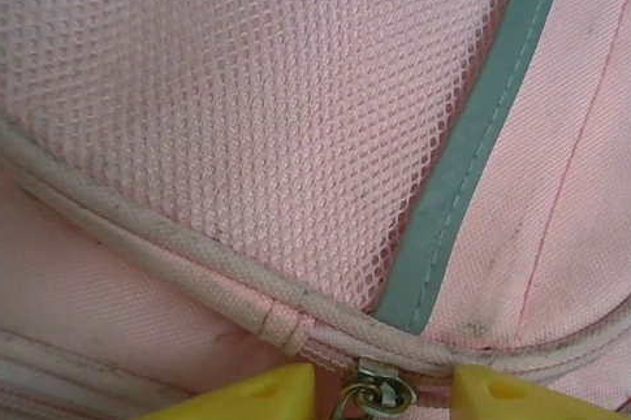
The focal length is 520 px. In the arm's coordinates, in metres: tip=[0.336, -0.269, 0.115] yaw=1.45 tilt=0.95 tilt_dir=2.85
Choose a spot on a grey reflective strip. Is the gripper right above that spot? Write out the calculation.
Grey reflective strip: at (483, 121)
Spot straight below the gripper: (383, 389)
Gap right in the picture ≈ 0.014 m
Gap up in the picture ≈ 0.045 m
Picture right, in the arm's axes = (cos(yaw), sin(yaw)) = (cos(1.45), sin(1.45)) = (0.121, 0.993)
Picture up, in the arm's axes = (-sin(yaw), cos(yaw)) = (-0.993, 0.121)
Move = gap right × picture right + gap up × picture up = 0.014 × (0.121, 0.993) + 0.045 × (-0.993, 0.121) = (-0.043, 0.019) m
New position = tip + move = (0.336, -0.269) + (-0.043, 0.019) = (0.293, -0.250) m
Distance to move = √((-0.043)² + 0.019²) = 0.047 m
Lined up (within 0.02 m)? 0.047 ≥ 0.02, so no
